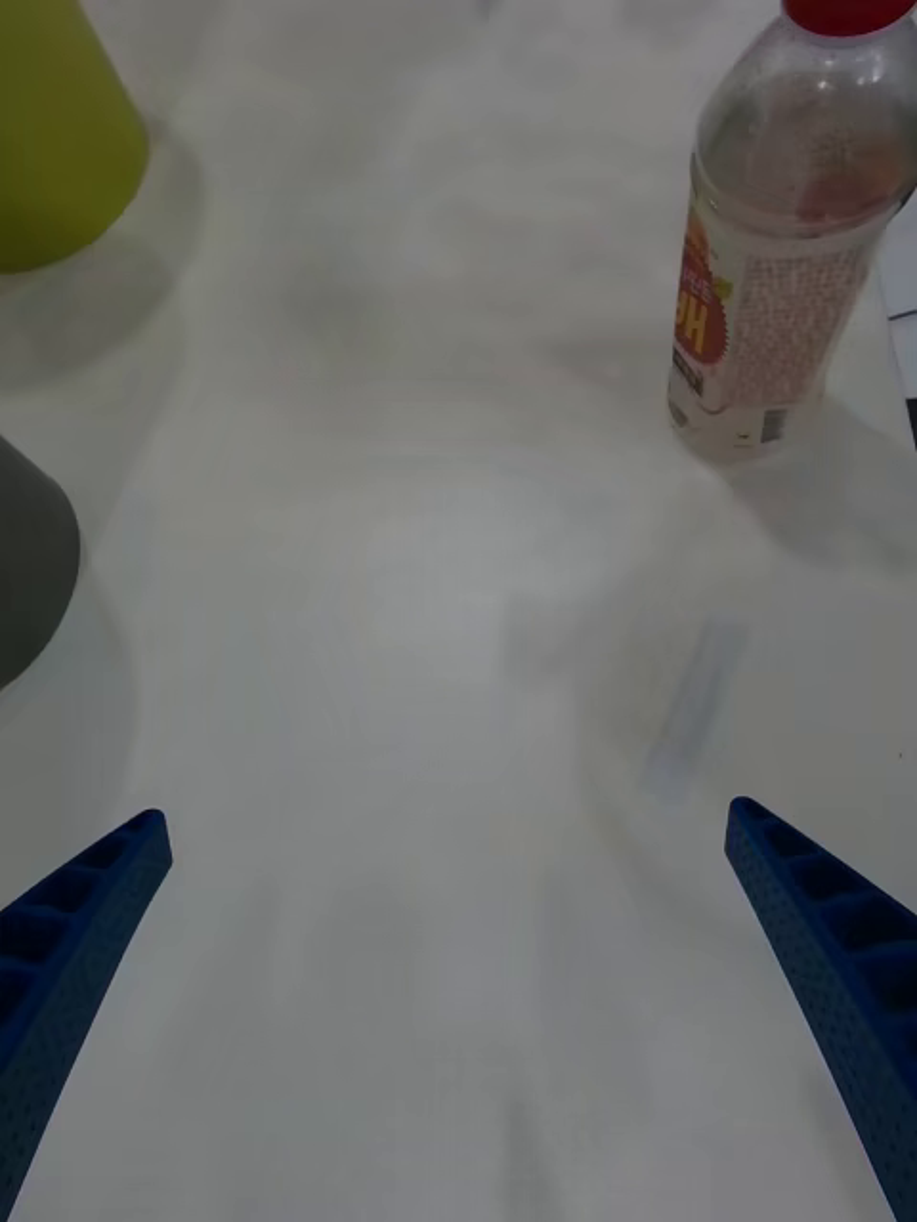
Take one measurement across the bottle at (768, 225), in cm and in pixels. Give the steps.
Physical span ≈ 6.0 cm
Edge pixels: (686, 218), (882, 237)
Span in pixels = √((882 − 686)² + (237 − 218)²) = 197 px
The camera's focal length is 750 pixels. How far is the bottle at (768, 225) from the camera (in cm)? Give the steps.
Distance = focal length × physical span / span in pixels = 750 × 6.0 / 197 = 22.8 cm
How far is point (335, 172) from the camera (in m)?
0.46
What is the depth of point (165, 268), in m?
0.47
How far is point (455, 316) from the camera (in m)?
0.41
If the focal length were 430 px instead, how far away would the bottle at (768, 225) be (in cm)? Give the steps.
Distance = focal length × physical span / span in pixels = 430 × 6.0 / 197 = 13.1 cm
